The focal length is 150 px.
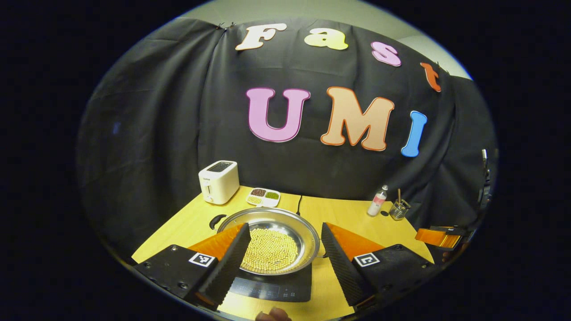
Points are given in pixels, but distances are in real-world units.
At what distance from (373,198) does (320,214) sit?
0.384 m

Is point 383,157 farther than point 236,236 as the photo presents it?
Yes

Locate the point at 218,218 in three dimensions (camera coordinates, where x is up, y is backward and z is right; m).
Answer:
(-0.251, -0.483, -0.267)

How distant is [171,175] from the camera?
55.1 cm

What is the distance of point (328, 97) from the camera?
54.3 centimetres

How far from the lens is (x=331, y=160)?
0.653 metres

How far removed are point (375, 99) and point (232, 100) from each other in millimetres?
685

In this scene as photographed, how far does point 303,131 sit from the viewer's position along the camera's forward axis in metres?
0.622

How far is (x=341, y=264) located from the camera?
0.069 m

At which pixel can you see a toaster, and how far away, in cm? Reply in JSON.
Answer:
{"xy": [218, 181], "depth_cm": 52.1}

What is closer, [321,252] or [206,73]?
[321,252]

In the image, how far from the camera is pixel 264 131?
0.652 m

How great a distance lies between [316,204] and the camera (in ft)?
2.215

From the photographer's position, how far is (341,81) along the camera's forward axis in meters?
0.502

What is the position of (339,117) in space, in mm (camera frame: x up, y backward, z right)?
(224, -556, 232)

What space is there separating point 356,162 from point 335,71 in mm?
502

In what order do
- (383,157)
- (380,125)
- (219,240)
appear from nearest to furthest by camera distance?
(219,240), (380,125), (383,157)

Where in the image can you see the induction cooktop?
[272,285]

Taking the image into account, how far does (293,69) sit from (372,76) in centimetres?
37.7
